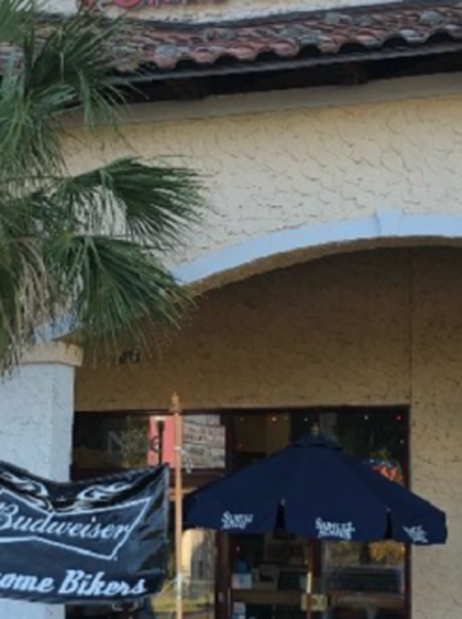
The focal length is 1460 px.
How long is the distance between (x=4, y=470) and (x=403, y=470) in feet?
16.6

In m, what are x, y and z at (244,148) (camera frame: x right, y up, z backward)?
(0.10, 1.25, -11.37)

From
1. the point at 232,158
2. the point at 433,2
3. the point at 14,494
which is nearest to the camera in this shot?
the point at 14,494

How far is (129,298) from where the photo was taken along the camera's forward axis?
9.70 m

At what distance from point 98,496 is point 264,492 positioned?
1.97 m

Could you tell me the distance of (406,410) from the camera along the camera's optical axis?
1368cm

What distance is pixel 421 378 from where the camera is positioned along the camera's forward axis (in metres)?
13.6

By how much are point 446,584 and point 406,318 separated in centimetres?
247

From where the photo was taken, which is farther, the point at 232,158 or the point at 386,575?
the point at 386,575

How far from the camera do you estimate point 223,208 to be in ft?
37.1

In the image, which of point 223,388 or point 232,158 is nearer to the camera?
point 232,158

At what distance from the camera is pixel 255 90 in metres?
11.3

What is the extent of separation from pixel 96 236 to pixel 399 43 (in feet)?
8.53

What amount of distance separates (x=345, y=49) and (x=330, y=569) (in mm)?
5470

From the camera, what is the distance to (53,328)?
11.4 m

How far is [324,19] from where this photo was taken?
1314 centimetres

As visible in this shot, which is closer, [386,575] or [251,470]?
[251,470]

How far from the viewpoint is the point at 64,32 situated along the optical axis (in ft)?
31.9

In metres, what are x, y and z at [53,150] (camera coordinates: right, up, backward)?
(-1.22, 1.09, -10.02)

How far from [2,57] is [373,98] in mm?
3023

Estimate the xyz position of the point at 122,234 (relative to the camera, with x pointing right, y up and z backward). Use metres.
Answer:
(-0.82, 0.56, -11.03)

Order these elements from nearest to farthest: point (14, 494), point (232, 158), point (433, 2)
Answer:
point (14, 494) < point (232, 158) < point (433, 2)

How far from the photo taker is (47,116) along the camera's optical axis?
976 centimetres
